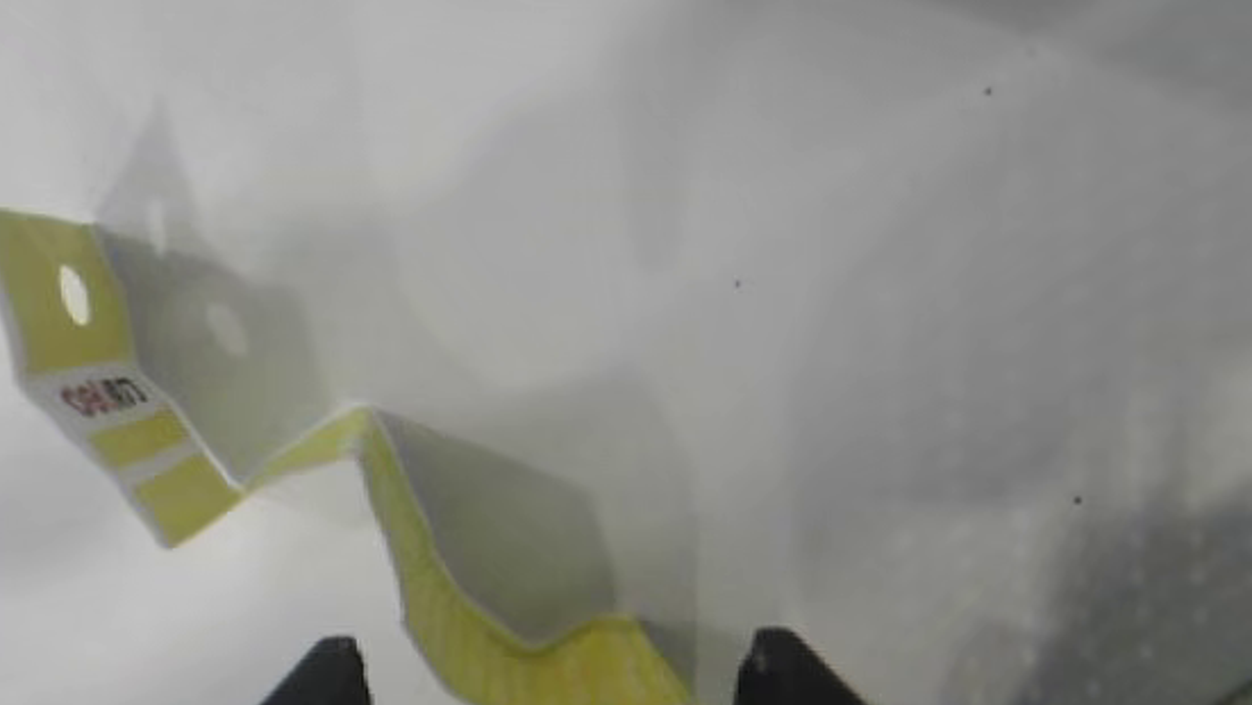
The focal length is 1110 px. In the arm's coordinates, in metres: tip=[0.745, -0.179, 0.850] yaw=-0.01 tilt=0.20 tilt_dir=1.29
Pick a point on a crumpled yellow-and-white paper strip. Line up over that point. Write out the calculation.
Crumpled yellow-and-white paper strip: pixel (537, 690)
Going straight down, the gripper lands at: (522, 519)
Gap right in the image: about 0.000 m
Gap up in the image: about -0.017 m
Image right, in the arm's axes = (cos(yaw), sin(yaw)) = (cos(-0.01), sin(-0.01)) = (1.000, -0.010)
Image up, in the arm's axes = (-sin(yaw), cos(yaw)) = (0.010, 1.000)
Move = gap right * image right + gap up * image up = 0.000 * (1.000, -0.010) + (-0.017) * (0.010, 1.000) = (0.000, -0.017) m
Goal = tip + move = (0.745, -0.179) + (0.000, -0.017) = (0.745, -0.196) m
Length of the move = sqrt(0.000^2 + (-0.017)^2) = 0.017 m
Lined up before moving (within 0.02 m)? 0.017 < 0.02, so yes
